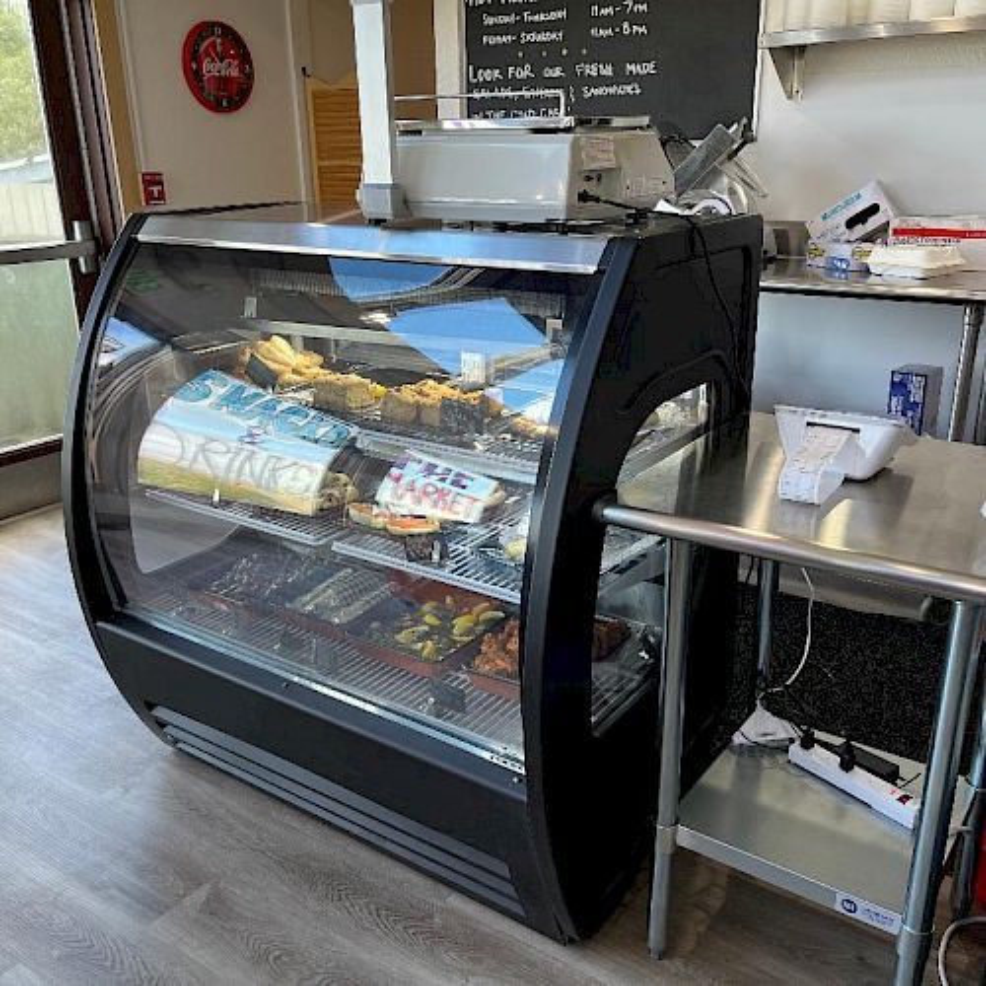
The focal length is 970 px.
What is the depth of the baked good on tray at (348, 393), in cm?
188.5
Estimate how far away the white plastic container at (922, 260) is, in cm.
289.1
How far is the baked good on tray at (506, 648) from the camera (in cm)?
176.6
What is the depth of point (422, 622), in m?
1.871
